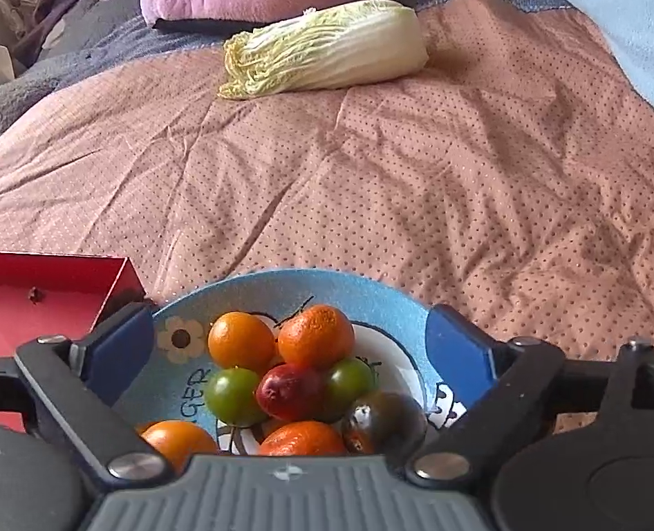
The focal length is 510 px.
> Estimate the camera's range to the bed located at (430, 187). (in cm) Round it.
35 centimeters.
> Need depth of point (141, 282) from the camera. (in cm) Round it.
35 centimeters.
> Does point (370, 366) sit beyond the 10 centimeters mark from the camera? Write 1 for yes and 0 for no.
1
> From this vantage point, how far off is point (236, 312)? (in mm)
282 millimeters.
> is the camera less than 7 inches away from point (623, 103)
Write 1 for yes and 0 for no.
0
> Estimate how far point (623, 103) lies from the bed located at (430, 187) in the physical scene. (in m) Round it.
0.20 meters.
